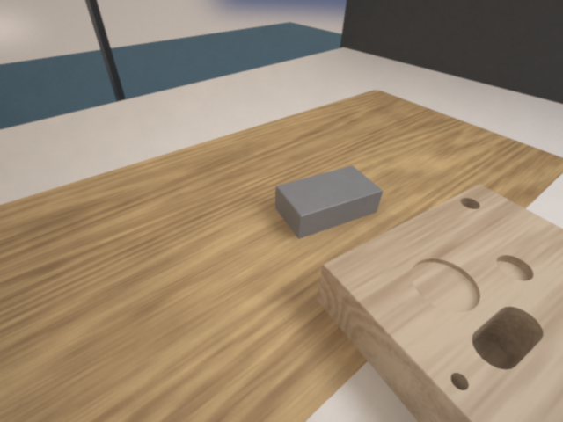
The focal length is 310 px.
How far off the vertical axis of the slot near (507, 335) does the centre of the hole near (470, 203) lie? about 5in
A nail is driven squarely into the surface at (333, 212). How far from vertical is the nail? about 90°
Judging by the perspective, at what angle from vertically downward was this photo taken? about 50°
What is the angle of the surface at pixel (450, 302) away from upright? about 90°
